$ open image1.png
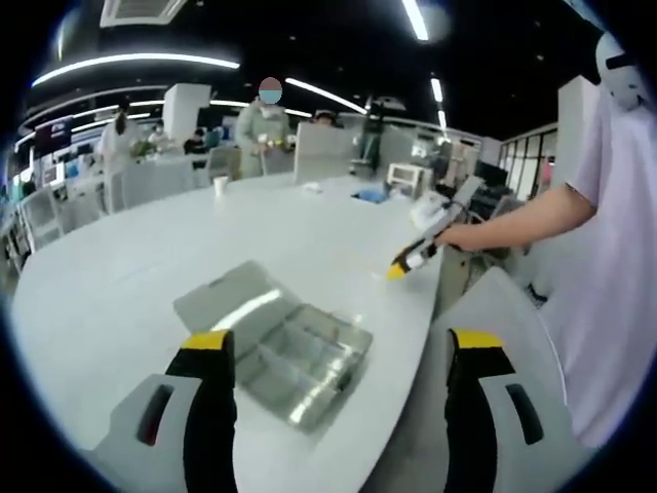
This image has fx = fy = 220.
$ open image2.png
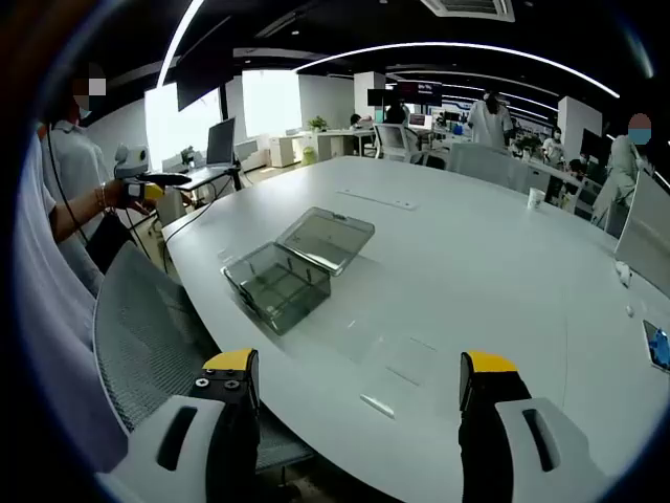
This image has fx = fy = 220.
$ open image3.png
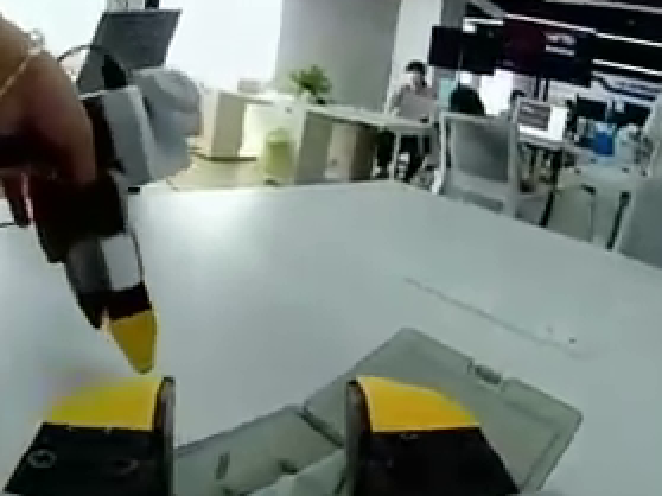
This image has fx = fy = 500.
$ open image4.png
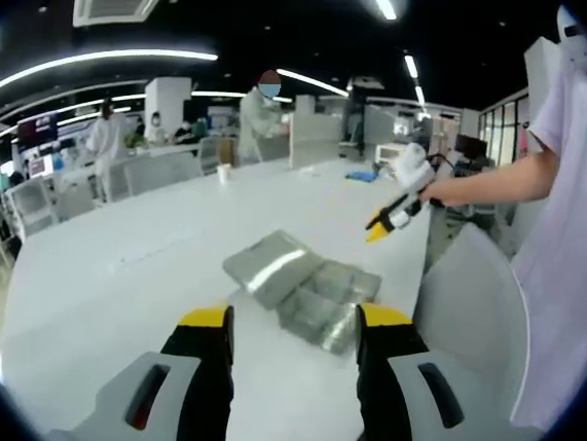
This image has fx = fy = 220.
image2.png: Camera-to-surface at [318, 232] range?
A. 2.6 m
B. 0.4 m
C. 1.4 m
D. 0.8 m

B. 0.4 m

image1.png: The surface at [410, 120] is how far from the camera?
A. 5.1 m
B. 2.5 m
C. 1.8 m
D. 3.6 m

A. 5.1 m

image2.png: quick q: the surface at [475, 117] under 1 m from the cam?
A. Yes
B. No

B. No

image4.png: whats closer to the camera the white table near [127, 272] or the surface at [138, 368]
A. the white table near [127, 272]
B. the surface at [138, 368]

B. the surface at [138, 368]

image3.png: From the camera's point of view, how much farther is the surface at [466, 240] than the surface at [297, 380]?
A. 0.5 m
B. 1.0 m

A. 0.5 m

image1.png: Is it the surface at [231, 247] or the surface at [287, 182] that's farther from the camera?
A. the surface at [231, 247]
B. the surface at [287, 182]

B. the surface at [287, 182]

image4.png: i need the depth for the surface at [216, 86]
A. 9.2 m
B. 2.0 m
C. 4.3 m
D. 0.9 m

C. 4.3 m

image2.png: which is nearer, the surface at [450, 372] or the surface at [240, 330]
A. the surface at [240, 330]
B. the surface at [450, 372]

B. the surface at [450, 372]

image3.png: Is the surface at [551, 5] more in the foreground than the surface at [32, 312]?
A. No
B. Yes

A. No

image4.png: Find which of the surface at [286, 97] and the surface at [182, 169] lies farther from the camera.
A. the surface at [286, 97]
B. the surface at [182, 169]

A. the surface at [286, 97]

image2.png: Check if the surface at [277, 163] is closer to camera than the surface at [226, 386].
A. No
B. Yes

A. No

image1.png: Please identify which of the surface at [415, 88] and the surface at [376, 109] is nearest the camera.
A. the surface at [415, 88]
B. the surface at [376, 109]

B. the surface at [376, 109]

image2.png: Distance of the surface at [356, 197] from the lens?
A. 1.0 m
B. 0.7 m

B. 0.7 m

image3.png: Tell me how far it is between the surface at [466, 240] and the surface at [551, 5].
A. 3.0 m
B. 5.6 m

B. 5.6 m

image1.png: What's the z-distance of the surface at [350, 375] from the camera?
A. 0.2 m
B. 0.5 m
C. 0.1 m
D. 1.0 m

A. 0.2 m

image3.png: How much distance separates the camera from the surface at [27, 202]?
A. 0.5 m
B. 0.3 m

B. 0.3 m

